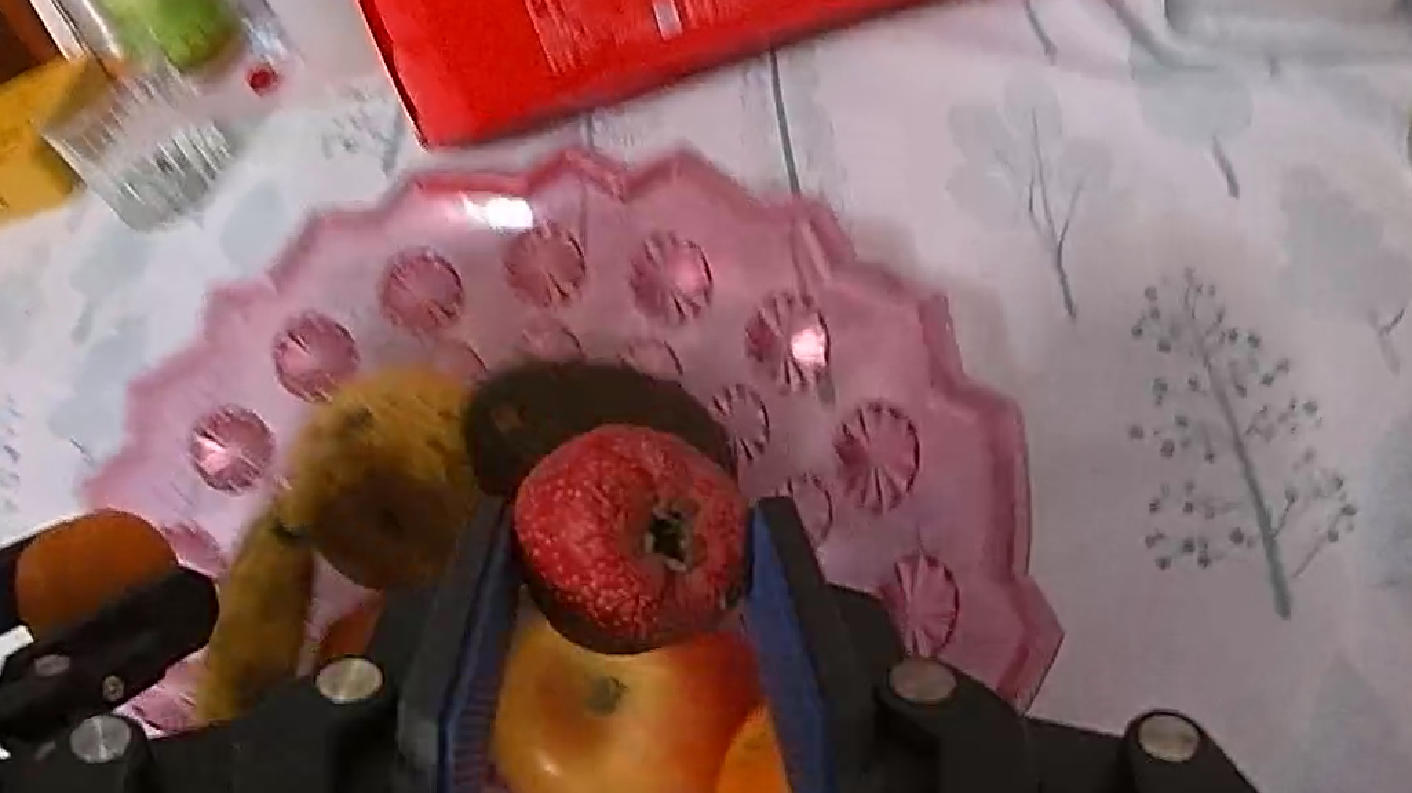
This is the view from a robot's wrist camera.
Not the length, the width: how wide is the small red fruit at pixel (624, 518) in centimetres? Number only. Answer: 3.2
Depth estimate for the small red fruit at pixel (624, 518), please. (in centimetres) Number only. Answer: 10.7
